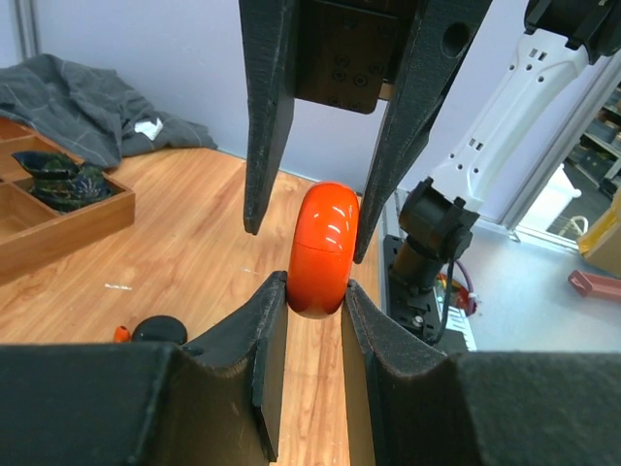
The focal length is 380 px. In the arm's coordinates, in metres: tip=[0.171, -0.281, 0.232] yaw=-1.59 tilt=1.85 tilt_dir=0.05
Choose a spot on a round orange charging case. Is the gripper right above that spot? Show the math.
Round orange charging case: at (325, 249)
Spot straight below the gripper: (314, 283)
Gap right in the picture ~ -0.004 m
Gap up in the picture ~ -0.020 m (as if seen from straight overhead; perspective puts the point's pixel above the landing spot)
Picture right, in the arm's axes = (cos(yaw), sin(yaw)) = (cos(-1.59), sin(-1.59)) = (-0.019, -1.000)
Picture up, in the arm's axes = (-sin(yaw), cos(yaw)) = (1.000, -0.019)
Move = gap right * picture right + gap up * picture up = -0.004 * (-0.019, -1.000) + (-0.020) * (1.000, -0.019) = (-0.020, 0.004) m
Goal = tip + move = (0.171, -0.281) + (-0.020, 0.004) = (0.151, -0.277) m
Distance to move = sqrt((-0.020)**2 + 0.004**2) = 0.02040 m
Lined up (within 0.02 m)? 0.02040 >= 0.02, so no
